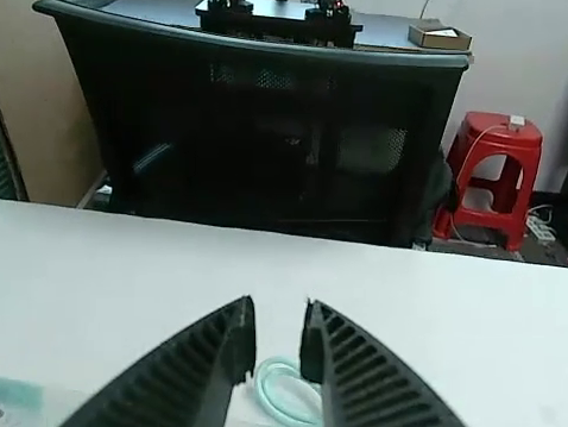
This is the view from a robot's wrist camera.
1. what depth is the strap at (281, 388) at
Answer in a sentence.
The strap at (281, 388) appears at a camera distance of 37.6 centimetres.
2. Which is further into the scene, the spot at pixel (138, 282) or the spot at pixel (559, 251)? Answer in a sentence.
Seen from the camera, of the spot at pixel (138, 282) and the spot at pixel (559, 251) the further one is the spot at pixel (559, 251).
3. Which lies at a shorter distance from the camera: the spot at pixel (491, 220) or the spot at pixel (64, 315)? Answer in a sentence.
Between the spot at pixel (491, 220) and the spot at pixel (64, 315), the one that comes first in depth is the spot at pixel (64, 315).
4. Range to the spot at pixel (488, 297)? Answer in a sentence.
In this image, the depth of the spot at pixel (488, 297) is roughly 48.7 centimetres.
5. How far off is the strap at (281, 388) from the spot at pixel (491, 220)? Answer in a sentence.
The segment joining the spot at pixel (491, 220) and the strap at (281, 388) has a length of 151.8 centimetres.
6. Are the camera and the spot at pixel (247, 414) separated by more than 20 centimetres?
Yes
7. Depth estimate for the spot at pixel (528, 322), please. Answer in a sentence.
The image puts the spot at pixel (528, 322) at a depth of 46.2 centimetres.
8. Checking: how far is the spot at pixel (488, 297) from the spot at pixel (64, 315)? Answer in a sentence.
The real-world distance between the spot at pixel (488, 297) and the spot at pixel (64, 315) is approximately 36.6 centimetres.
